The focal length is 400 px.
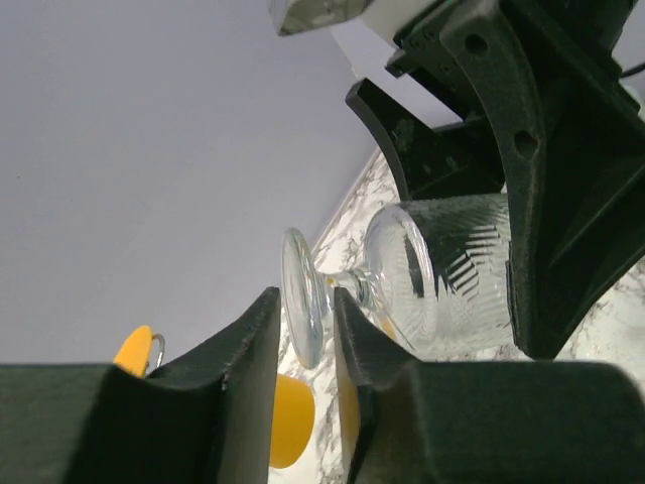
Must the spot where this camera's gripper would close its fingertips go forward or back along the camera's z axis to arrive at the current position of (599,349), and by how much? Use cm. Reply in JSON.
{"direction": "forward", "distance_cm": 28.6}

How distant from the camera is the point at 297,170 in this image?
0.821 m

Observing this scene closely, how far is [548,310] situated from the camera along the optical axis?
14.5cm

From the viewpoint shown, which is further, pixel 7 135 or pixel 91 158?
pixel 91 158

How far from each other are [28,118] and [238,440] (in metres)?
0.595

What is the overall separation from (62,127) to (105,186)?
0.300 ft

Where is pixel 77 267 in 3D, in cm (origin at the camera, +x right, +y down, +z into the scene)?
(-35.7, 3.0, 56.1)

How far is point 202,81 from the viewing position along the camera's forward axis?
65.9cm

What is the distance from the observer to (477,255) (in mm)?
149

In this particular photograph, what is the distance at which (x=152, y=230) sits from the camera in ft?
2.065

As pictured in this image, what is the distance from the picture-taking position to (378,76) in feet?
2.900

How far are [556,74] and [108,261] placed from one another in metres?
0.620

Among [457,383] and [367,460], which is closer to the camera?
[457,383]

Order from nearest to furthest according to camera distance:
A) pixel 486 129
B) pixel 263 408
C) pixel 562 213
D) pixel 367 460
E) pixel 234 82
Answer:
pixel 367 460, pixel 263 408, pixel 562 213, pixel 486 129, pixel 234 82

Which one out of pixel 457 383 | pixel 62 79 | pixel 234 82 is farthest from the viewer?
pixel 234 82

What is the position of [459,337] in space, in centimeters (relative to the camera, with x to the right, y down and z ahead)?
(5.2, 3.5, 15.2)

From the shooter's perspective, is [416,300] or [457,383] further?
[416,300]

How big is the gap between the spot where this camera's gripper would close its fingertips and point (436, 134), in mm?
113

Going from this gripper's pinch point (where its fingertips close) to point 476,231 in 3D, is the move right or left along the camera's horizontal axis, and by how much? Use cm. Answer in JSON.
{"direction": "right", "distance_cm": 6.5}

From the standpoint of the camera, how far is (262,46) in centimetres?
73.0

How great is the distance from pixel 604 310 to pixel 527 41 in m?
0.456

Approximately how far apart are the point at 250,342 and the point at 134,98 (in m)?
0.614

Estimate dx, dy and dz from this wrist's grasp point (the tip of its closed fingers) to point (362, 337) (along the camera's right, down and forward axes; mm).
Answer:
(16, 3, -53)

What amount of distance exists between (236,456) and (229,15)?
2.502 ft

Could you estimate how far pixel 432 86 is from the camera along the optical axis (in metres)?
0.192

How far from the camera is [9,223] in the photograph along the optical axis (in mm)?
500

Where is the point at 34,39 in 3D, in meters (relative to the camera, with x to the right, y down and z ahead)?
(-0.371, -0.264, 0.498)
